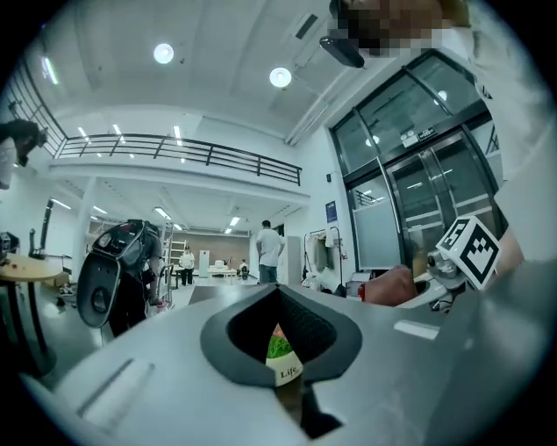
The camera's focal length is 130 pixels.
Next: the surface at (240, 209) or the surface at (387, 224), which is closer to the camera? Answer in a sentence. It's the surface at (387, 224).
Next: the surface at (193, 180) or the surface at (208, 164), which is closer to the camera? Answer in a sentence. It's the surface at (193, 180).
Next: the surface at (284, 184) or the surface at (347, 202), which is closer to the camera? Answer in a sentence. It's the surface at (347, 202).
what depth is the surface at (374, 267) at
Tell me briefly. Depth: 222 centimeters.
